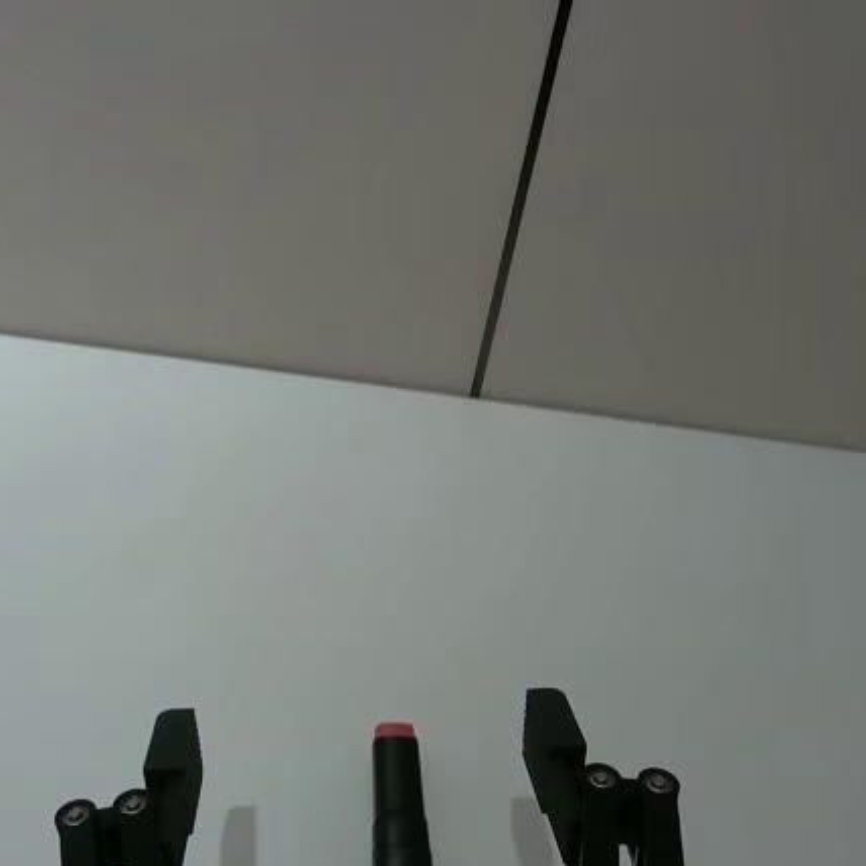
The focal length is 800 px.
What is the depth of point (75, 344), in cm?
36.8
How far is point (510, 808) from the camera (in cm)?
24.4
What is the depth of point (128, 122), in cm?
29.1
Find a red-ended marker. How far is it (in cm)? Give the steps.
Pixel: (393, 800)
Edge pixels: (373, 805), (423, 805)
Apparent size = 423 - 373 = 50 px
Real size ~ 1.3 cm
Depth = focal length * real size / apparent size = 800 * 1.3 / 50 = 20.8 cm
